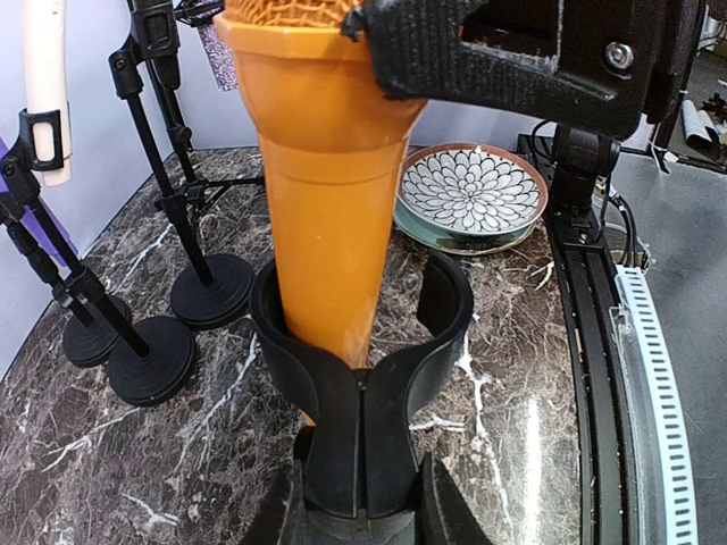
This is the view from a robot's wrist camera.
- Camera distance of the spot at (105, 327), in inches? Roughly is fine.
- 16 inches
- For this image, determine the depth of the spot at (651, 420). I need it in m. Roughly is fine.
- 0.28 metres
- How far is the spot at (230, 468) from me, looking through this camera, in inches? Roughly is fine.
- 12 inches
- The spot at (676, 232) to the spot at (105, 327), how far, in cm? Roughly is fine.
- 81 centimetres
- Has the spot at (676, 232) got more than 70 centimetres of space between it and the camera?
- no
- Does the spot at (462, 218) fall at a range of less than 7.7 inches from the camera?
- no
